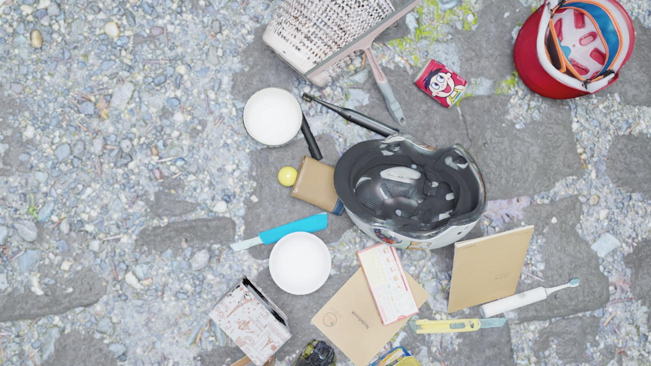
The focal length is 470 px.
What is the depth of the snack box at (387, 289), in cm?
93.6
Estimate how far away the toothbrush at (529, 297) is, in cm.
96.8
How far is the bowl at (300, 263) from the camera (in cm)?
91.4
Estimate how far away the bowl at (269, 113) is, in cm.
92.6
